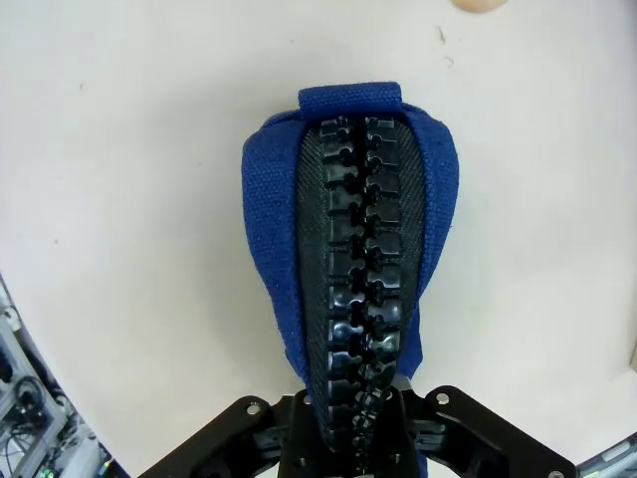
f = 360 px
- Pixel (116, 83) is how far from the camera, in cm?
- It's roughly 15.8 centimetres from the lens.
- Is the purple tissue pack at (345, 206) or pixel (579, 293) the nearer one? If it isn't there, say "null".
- null
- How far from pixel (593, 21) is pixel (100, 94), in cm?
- Approximately 29.3 centimetres.
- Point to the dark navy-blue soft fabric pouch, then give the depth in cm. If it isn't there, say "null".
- (267, 229), 8.4 centimetres
